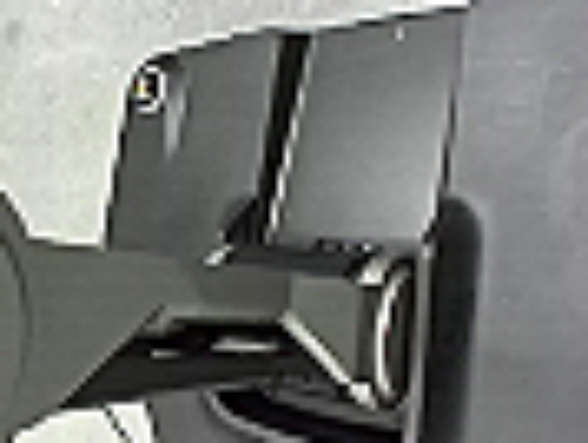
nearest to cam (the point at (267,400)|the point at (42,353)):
The point at (42,353)
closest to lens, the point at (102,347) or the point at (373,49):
The point at (102,347)
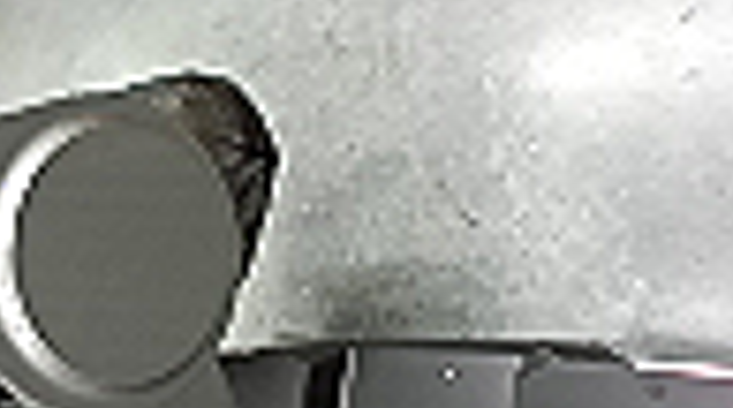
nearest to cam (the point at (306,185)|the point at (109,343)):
The point at (109,343)
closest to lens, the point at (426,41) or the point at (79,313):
The point at (79,313)
